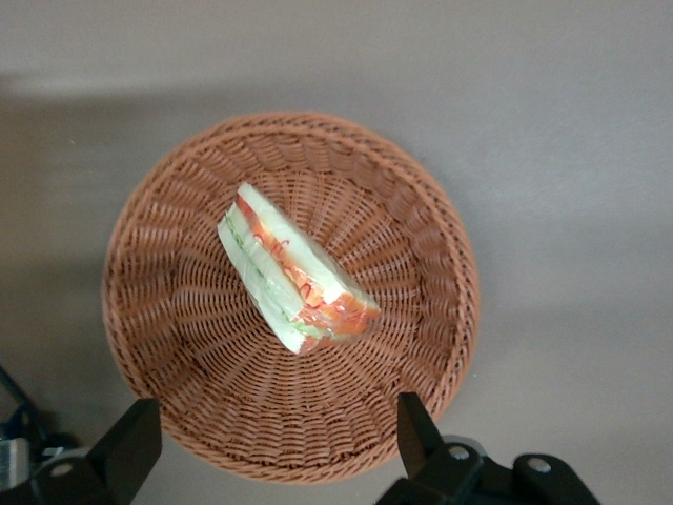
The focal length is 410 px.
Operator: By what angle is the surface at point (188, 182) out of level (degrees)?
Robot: 62
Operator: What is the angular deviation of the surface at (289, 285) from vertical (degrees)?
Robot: 48
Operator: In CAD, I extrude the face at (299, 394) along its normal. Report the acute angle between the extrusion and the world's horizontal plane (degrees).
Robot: 88
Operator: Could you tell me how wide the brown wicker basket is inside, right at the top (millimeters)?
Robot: 273
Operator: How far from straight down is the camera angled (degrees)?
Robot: 7
